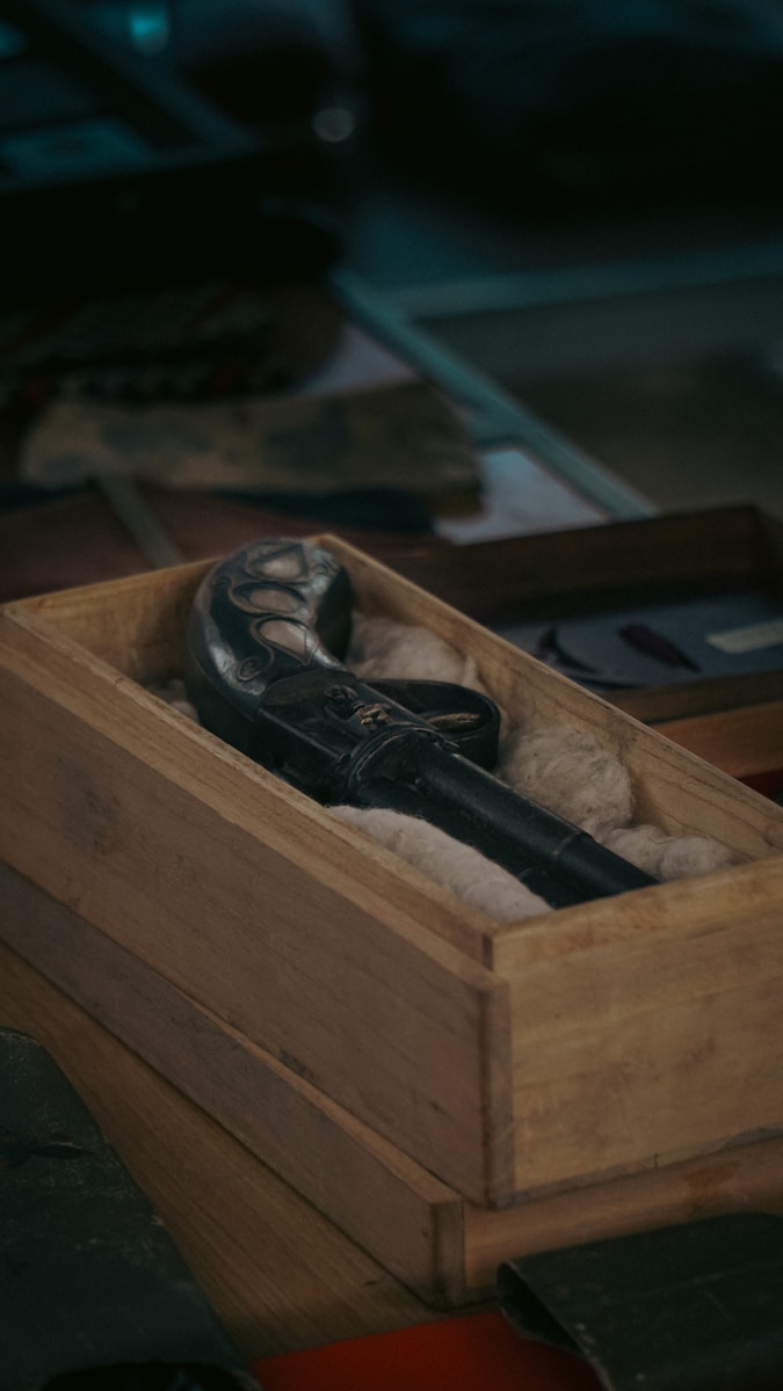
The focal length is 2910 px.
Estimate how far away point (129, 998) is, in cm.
98.3
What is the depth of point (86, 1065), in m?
0.98
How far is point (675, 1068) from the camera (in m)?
0.85
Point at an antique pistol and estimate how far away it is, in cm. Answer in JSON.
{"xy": [368, 726], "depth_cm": 95.1}
